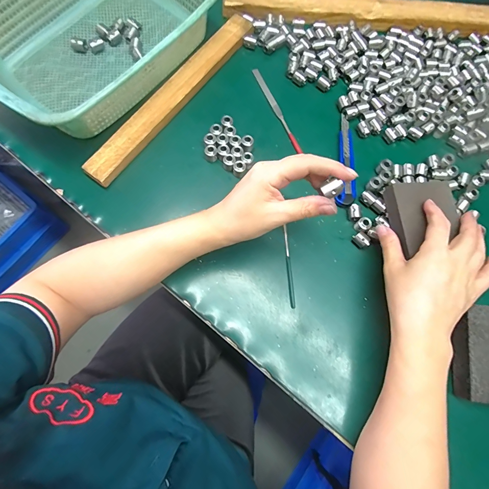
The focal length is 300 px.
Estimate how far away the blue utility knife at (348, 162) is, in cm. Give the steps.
Edge pixels: (344, 114), (339, 206)
True size parallel to the image plane ≈ 12.1 cm
Size in the image = √((344 - 339)² + (206 - 114)²) = 92 px
Distance = focal length × true size / size in the image = 300 × 12.1 / 92 = 39.5 cm
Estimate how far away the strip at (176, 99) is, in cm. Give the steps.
Edge pixels: (92, 178), (248, 22)
True size parallel to the image plane ≈ 29.4 cm
Size in the image = √((248 - 92)² + (178 - 22)²) = 221 px
Distance = focal length × true size / size in the image = 300 × 29.4 / 221 = 39.9 cm
